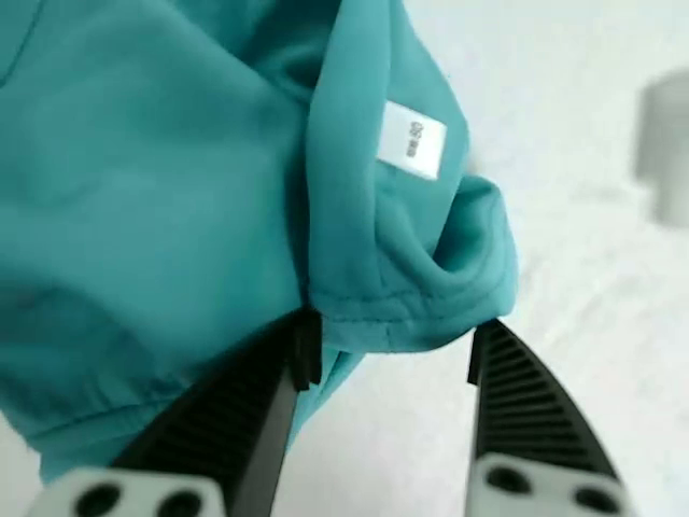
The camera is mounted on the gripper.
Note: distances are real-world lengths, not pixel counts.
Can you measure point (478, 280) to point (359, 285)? 3.1 cm
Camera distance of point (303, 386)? 12.2 cm
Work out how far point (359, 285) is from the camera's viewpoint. 12.8 cm
